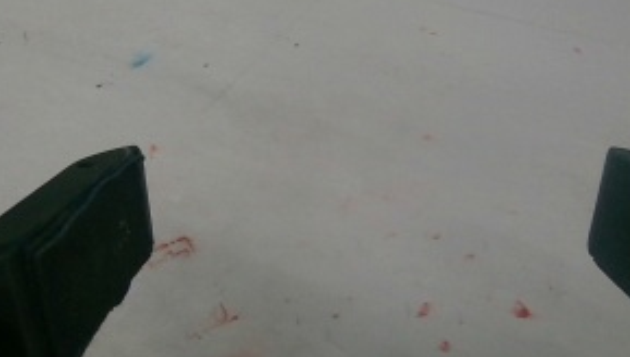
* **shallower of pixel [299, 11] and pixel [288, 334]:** pixel [288, 334]
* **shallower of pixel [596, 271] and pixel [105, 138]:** pixel [596, 271]
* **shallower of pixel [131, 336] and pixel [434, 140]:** pixel [131, 336]
